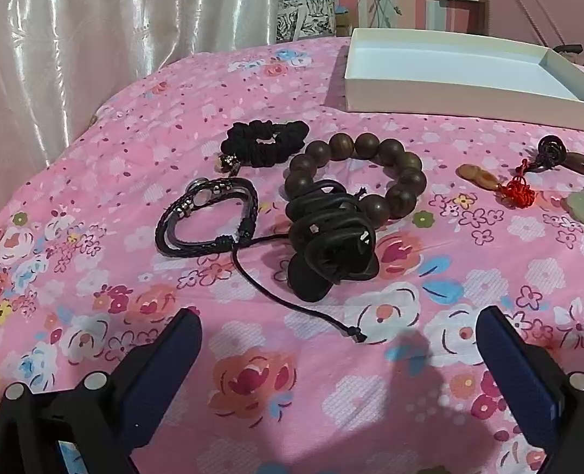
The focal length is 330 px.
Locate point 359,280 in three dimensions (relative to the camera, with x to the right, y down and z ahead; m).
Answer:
(0.034, 0.022, 0.167)

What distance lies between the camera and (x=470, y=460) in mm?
95

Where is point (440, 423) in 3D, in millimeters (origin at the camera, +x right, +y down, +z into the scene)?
(56, 76, 109)

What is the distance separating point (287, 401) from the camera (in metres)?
0.129

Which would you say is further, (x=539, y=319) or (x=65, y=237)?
(x=65, y=237)

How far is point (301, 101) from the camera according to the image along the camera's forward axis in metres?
0.330

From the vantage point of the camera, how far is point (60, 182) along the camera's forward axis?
0.270m

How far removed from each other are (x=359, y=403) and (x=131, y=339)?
11.7 centimetres

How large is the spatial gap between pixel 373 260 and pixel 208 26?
0.722 meters

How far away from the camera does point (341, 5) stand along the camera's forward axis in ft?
3.729

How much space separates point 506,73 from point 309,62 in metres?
0.277

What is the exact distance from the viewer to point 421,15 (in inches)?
42.97

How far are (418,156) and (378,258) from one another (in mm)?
86

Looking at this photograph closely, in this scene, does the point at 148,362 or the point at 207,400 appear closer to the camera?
the point at 148,362

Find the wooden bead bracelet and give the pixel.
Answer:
[359,176]

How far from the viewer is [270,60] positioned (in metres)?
0.415

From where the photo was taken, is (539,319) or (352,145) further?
(352,145)

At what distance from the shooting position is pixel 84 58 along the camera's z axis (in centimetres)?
34.8
